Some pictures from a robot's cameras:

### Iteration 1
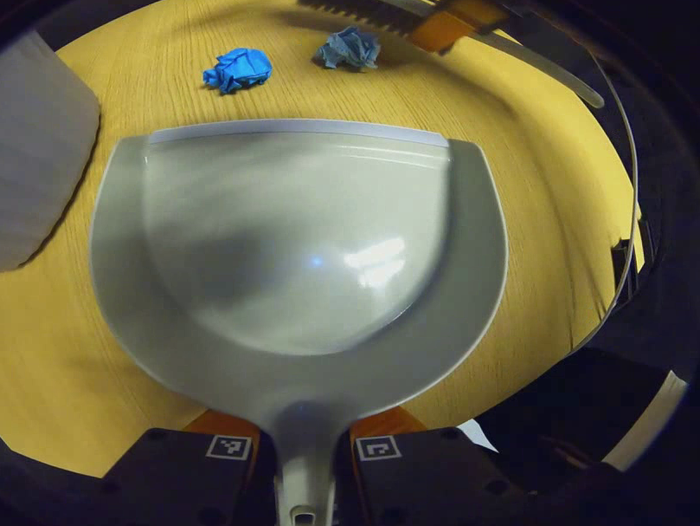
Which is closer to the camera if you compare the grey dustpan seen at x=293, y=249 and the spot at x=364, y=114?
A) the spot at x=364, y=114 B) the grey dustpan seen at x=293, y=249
B)
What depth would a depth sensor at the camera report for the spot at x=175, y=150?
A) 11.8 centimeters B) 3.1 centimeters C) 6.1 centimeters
A)
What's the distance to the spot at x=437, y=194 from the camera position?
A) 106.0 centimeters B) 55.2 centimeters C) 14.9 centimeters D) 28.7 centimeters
C)
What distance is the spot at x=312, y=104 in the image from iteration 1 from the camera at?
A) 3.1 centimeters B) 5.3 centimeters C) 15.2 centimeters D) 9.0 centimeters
C)
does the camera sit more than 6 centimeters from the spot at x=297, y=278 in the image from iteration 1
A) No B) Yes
B)

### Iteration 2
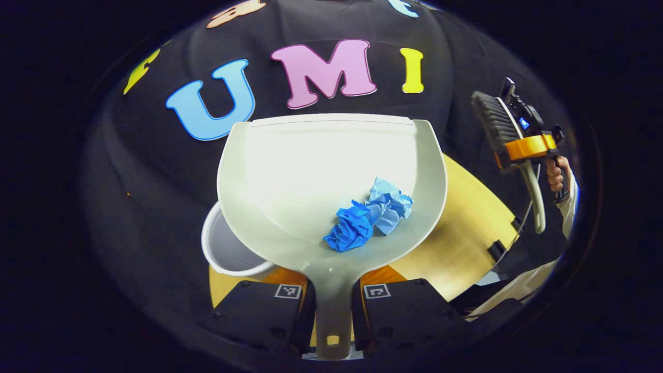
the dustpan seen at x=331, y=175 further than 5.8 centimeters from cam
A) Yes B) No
A)
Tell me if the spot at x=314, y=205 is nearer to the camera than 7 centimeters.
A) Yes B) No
B)

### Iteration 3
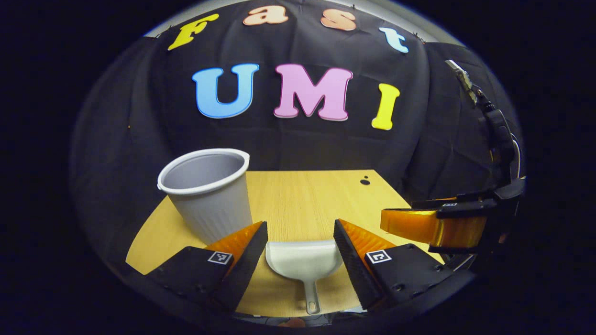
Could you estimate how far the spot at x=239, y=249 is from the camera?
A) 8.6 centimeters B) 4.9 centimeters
A)
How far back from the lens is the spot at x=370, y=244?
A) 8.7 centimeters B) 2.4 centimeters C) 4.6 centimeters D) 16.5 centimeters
A)
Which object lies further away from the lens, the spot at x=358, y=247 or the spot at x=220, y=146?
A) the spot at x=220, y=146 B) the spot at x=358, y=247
A)
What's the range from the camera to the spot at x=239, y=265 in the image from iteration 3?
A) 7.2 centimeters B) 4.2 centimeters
A)

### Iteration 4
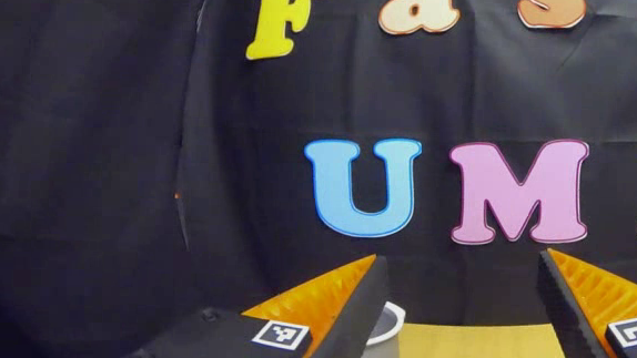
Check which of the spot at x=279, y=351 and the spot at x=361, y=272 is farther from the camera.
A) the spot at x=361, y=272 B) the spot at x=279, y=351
A)
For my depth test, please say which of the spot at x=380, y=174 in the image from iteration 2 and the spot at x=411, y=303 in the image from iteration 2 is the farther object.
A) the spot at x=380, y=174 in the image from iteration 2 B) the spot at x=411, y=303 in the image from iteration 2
A)
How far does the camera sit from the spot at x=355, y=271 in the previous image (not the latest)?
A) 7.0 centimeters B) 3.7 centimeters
A)
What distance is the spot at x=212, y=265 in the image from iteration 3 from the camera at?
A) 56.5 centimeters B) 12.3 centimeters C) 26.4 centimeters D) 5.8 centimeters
D)
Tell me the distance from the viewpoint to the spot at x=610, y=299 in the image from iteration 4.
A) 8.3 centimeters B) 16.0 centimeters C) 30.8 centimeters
A)
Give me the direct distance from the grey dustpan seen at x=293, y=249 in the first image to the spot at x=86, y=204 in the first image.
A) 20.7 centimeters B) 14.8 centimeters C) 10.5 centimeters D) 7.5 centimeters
B)
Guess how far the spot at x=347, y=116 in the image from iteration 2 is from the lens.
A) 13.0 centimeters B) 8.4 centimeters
A)
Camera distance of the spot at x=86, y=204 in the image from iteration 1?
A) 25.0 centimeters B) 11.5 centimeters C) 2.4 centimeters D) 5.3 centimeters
B)
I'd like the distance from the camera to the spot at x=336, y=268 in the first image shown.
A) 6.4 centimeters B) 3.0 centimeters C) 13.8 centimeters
C)
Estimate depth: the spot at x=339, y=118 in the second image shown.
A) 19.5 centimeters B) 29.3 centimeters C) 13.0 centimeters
C)
